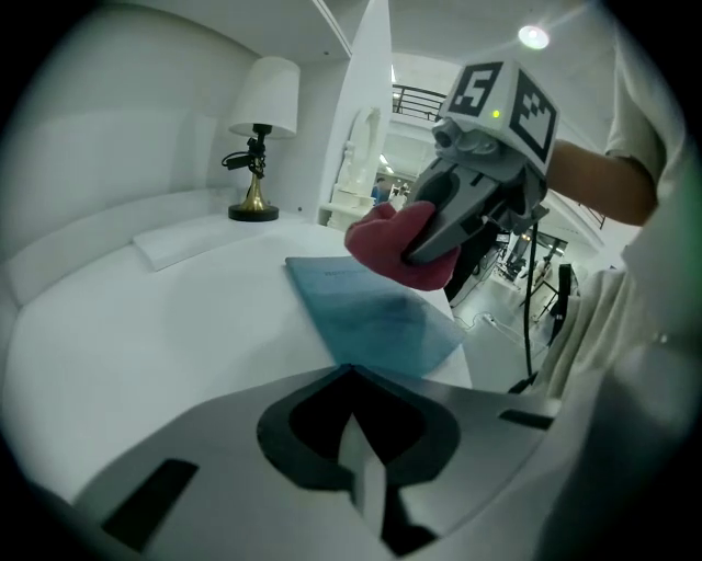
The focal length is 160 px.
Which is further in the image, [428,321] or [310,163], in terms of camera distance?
[310,163]

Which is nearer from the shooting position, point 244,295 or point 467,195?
point 467,195

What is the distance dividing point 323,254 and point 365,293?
131 mm

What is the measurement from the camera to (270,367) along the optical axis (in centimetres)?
10.2

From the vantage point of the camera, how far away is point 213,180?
0.330m

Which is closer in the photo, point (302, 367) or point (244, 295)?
point (302, 367)

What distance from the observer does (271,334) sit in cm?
12.6

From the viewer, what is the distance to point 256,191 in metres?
0.346

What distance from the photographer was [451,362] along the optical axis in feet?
0.439

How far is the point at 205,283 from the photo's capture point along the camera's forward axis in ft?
0.505

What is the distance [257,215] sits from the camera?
345mm

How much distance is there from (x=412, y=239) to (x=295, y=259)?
163 millimetres

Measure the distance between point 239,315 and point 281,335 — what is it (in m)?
0.047

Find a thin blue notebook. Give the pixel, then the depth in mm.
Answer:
(373,311), 170 mm

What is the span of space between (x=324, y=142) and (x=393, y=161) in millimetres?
4227

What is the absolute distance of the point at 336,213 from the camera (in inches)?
38.96

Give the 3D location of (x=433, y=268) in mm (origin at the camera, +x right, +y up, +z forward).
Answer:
(86, 14, 153)

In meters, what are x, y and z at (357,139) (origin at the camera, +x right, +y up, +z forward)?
(0.059, 0.956, 0.891)
